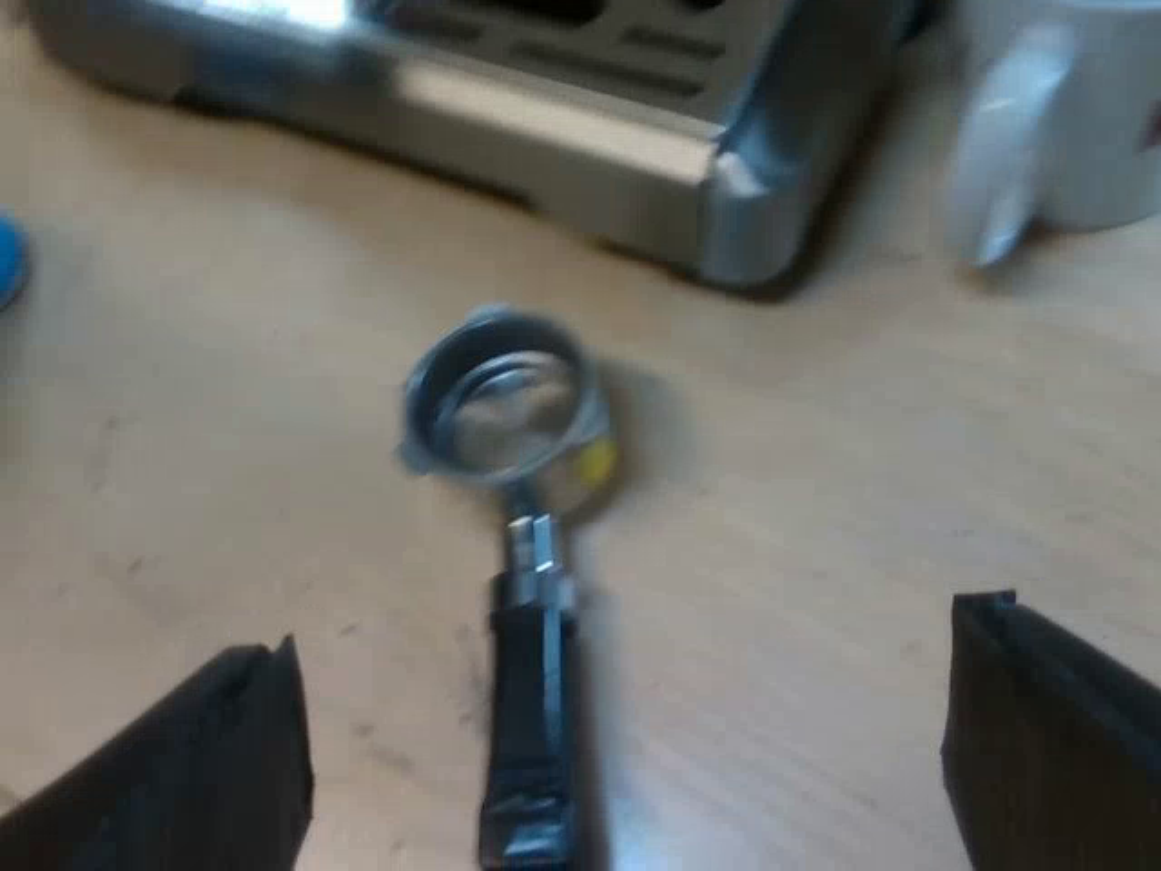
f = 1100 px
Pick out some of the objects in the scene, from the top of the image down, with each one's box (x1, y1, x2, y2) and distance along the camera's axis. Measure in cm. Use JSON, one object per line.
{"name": "white mug", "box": [947, 0, 1161, 267], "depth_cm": 31.3}
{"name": "silver espresso machine", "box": [27, 0, 923, 290], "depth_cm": 32.7}
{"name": "blue round object", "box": [0, 216, 29, 308], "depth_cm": 42.0}
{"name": "black metal portafilter", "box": [401, 307, 617, 869], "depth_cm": 34.9}

